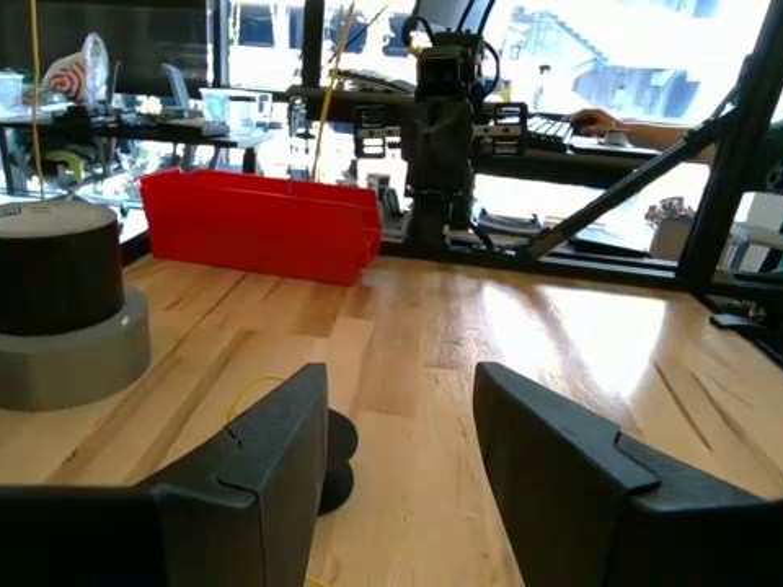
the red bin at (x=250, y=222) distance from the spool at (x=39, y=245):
304 mm
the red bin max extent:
298 mm
